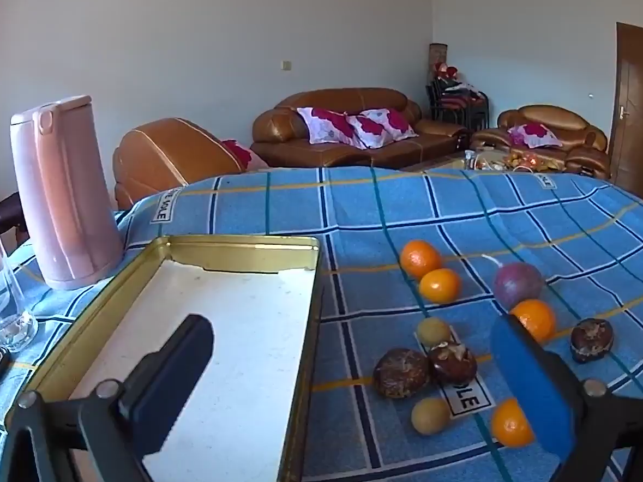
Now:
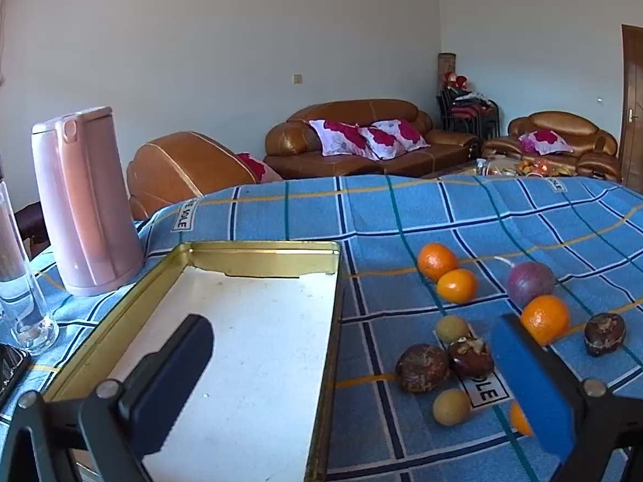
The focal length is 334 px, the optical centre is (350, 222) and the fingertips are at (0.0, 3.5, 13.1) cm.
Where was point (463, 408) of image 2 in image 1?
[443, 416]
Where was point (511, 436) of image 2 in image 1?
[492, 446]
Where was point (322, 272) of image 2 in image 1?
[301, 268]
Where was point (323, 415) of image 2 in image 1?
[297, 419]
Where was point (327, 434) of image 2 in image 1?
[302, 440]
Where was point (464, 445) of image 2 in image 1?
[443, 455]
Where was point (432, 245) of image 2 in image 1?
[415, 242]
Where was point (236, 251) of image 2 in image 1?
[215, 245]
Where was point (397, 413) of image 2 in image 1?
[374, 419]
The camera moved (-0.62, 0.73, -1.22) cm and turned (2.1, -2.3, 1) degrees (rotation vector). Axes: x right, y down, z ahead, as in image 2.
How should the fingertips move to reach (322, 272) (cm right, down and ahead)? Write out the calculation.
Same point in image 1: (301, 268)
Lens distortion: small
Corrected for the turn = (301, 268) rotated by (-2.1, 2.3, -1) degrees = (315, 281)
Parallax in y = 281 - 272 = 9 px, too small to triangulate
Depth ~ 36.4 cm
Right of the camera = (x - centre x) * depth / focal length = (322 - 350) * 36.4 / 334 = -3.1 cm
Down from the camera = (y - centre y) * depth / focal length = (272 - 222) * 36.4 / 334 = 5.4 cm
From the fingertips = (right, down, depth) - fingertips = (-3.1, 5.4, 36.4) - (0.0, 3.5, 13.1) = (-3.1, 1.9, 23.3) cm
If I closed now, would that point be between the fingertips? no
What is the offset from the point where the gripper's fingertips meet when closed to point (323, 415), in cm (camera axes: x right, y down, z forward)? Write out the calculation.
Same point in image 1: (297, 419)
Lens distortion: too large to triangulate
Depth ~ 16.3 cm
Right of the camera ~ -1.5 cm
Down from the camera ~ 10.7 cm
From the fingertips = (right, down, depth) - fingertips = (-1.5, 10.7, 16.3) - (0.0, 3.5, 13.1) = (-1.5, 7.2, 3.2) cm
If I closed now, would that point be between the fingertips? no
